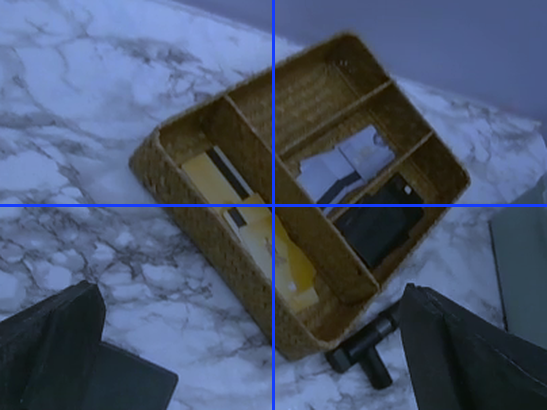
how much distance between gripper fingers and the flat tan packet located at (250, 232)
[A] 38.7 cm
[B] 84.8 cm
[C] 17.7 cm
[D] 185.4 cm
A
